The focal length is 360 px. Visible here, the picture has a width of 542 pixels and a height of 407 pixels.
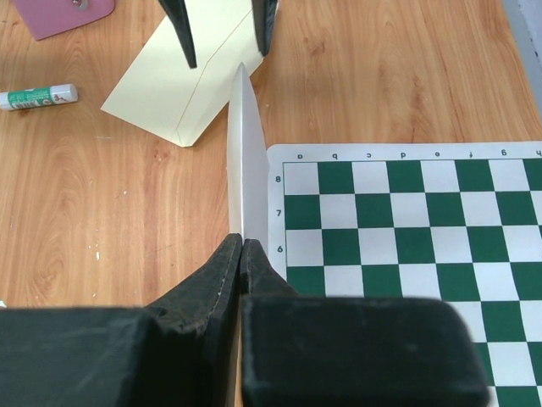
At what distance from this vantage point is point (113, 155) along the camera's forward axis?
1.290ft

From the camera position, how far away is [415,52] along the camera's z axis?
442 millimetres

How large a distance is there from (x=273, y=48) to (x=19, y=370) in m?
0.457

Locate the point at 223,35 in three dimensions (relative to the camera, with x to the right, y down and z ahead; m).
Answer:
(-0.059, -0.207, 0.443)

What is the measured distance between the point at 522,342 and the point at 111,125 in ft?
1.552

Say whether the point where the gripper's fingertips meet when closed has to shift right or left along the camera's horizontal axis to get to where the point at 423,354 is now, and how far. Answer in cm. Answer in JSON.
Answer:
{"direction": "right", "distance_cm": 2.5}

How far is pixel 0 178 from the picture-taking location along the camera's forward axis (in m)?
0.381

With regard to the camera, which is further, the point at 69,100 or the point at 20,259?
the point at 69,100

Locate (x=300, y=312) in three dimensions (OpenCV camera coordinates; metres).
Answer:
(0.003, 0.010, 0.034)

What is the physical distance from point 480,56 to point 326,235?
0.967ft

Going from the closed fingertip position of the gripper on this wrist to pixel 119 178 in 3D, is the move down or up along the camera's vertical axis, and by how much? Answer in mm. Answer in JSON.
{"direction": "up", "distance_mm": 44}

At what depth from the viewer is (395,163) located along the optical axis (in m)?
0.397

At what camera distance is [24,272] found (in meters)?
0.353

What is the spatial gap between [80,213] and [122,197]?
1.79 inches

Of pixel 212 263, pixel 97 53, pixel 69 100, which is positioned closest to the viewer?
pixel 212 263

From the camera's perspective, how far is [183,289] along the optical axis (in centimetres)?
9.2

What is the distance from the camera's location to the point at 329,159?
39.6 cm

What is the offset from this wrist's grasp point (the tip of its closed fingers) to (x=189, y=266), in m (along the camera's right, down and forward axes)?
(-0.070, 0.046, 0.211)

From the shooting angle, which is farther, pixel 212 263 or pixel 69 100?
pixel 69 100

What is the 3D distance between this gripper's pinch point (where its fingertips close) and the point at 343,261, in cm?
23.4

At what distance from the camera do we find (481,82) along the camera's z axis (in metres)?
0.431

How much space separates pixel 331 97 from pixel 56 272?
0.349 meters

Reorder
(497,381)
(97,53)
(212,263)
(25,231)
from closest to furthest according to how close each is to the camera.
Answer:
(212,263) < (497,381) < (25,231) < (97,53)

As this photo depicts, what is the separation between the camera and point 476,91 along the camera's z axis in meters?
0.427

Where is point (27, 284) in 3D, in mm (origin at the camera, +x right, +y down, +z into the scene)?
(-242, 81, 350)

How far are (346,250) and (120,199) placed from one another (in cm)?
24.1

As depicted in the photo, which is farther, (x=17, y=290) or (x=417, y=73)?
(x=417, y=73)
